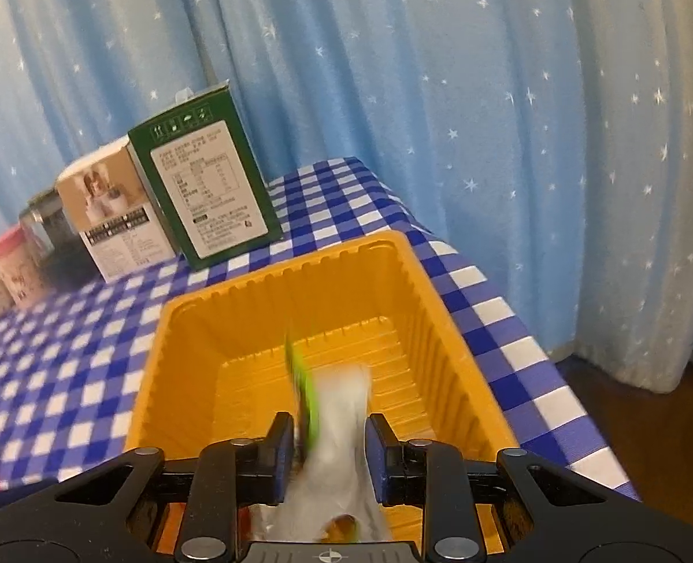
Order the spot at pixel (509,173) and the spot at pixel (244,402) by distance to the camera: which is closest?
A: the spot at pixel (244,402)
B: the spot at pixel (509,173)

A

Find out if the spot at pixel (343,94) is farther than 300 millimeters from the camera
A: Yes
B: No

A

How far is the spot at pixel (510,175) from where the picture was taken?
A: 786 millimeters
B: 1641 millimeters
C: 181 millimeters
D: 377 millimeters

A

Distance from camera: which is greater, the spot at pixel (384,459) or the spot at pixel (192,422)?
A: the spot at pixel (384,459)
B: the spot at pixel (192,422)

B

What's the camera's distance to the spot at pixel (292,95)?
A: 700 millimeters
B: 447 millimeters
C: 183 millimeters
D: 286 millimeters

A

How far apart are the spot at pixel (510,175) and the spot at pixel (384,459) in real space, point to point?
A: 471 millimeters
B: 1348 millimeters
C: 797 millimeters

C

